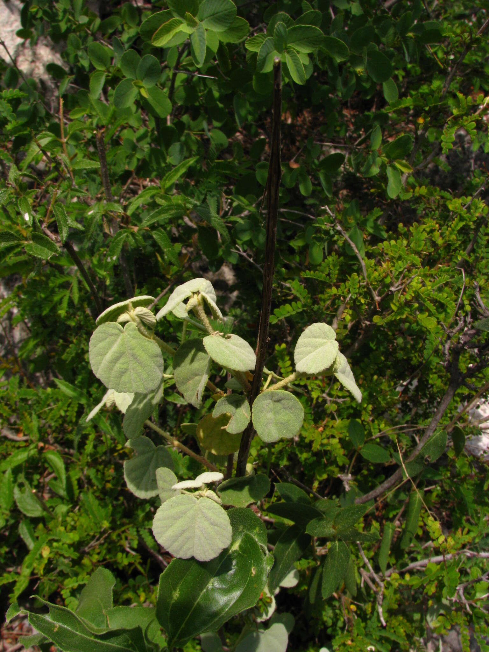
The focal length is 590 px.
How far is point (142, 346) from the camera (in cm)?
31.5
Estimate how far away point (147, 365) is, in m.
0.314
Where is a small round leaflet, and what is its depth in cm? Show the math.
Pixel: (192, 527)
Edges: (154, 518), (231, 536)
Span in the image = sqrt((231 - 154)**2 + (536 - 518)**2) = 79 px
Actual span ~ 4.4 cm
Distance = focal length * actual span / span in the image = 590 * 4.4 / 79 = 32.9 cm
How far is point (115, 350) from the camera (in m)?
0.312
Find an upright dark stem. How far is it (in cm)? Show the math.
Pixel: (268, 267)
Edges: (239, 476), (278, 59)
Span in the image = sqrt((278 - 239)**2 + (476 - 59)**2) = 419 px
Actual span ~ 20.1 cm
Distance = focal length * actual span / span in the image = 590 * 20.1 / 419 = 28.3 cm
